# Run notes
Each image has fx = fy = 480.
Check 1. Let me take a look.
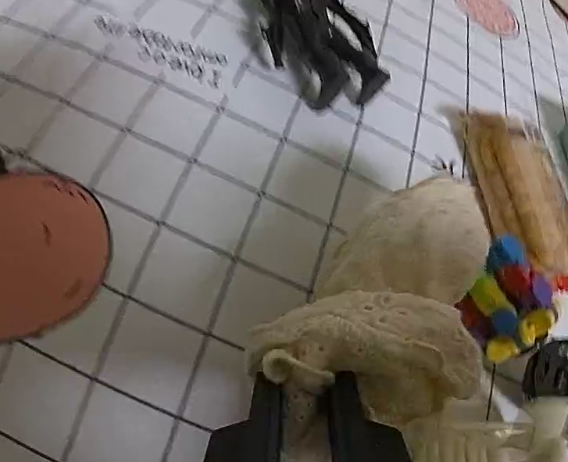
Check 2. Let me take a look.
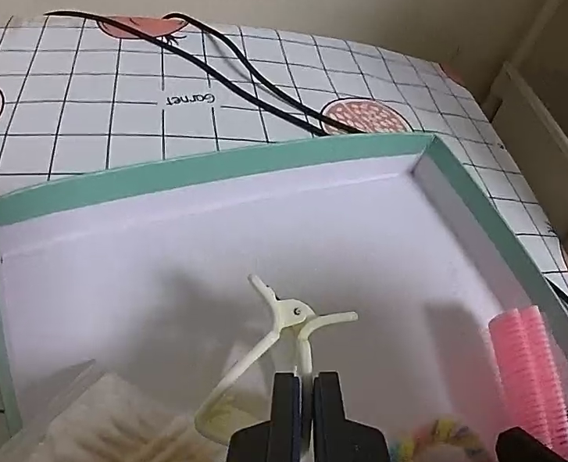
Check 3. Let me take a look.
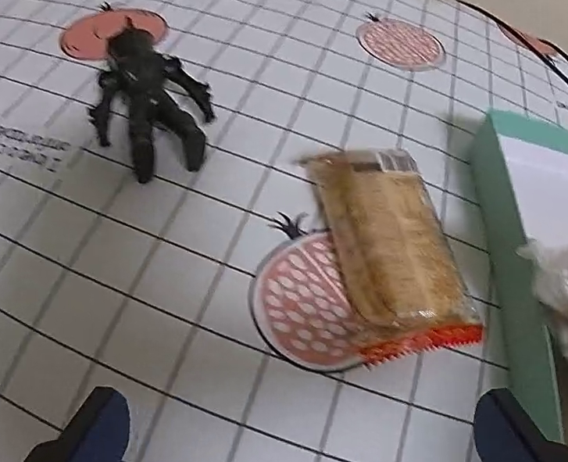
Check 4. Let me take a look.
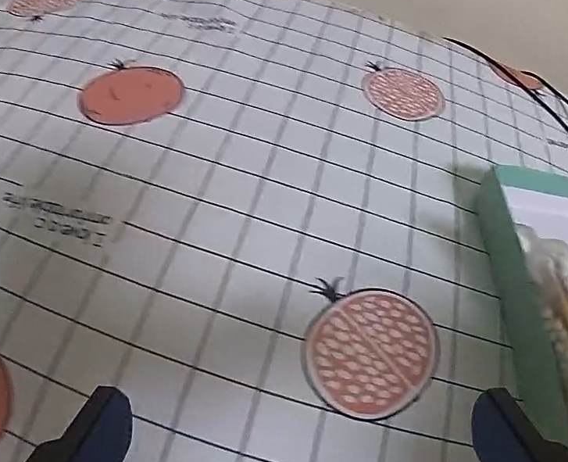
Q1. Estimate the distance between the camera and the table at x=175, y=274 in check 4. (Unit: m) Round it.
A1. 0.22m

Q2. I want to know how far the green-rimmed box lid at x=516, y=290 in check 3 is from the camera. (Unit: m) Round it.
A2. 0.19m

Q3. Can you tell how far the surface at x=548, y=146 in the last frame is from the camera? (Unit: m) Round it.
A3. 0.35m

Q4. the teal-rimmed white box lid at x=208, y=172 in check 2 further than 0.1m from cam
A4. yes

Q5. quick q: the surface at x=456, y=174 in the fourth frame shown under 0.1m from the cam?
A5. no

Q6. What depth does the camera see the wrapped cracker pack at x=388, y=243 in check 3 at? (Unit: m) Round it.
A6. 0.18m

